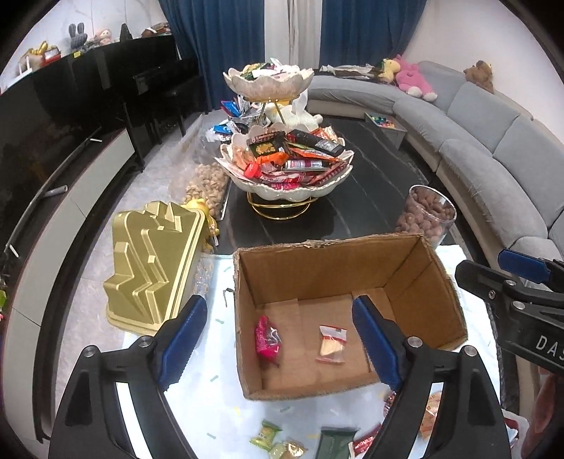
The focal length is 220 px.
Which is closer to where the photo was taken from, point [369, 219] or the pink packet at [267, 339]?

the pink packet at [267, 339]

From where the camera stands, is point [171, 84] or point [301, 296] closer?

point [301, 296]

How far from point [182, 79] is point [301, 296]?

2.22 m

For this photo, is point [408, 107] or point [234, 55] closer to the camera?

point [408, 107]

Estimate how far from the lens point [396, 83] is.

1.58 m

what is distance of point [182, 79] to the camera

1.50 m

